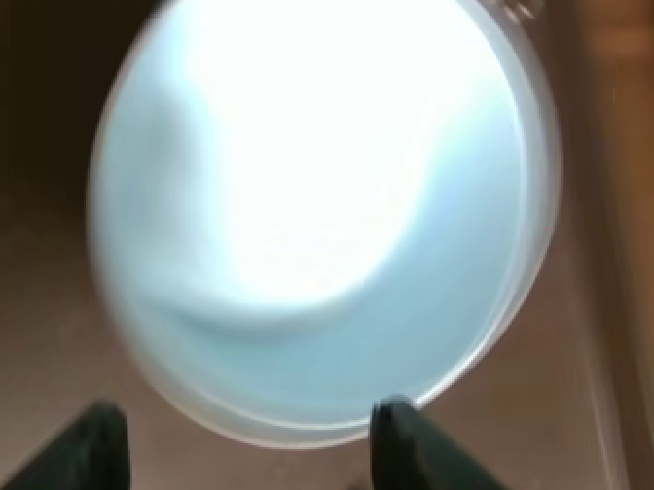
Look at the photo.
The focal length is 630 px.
Q1. How far from the camera would you say pixel (10, 317) is?
A1. 6.5 inches

Q2. Pixel (267, 434) is how far from the camera?
A2. 7.8 inches

Q3. From where this photo was taken, how far away is pixel (318, 199)?
A3. 7.7 inches

Q4. How do pixel (185, 90) and pixel (623, 273) compare, which is closer to the camera?
A4. Pixel (185, 90)

Q5. how far apart pixel (318, 199) and pixel (267, 434)
A5. 2.9 inches

Q6. Could you estimate how far pixel (271, 459) is from the camera?
A6. 7.9 inches

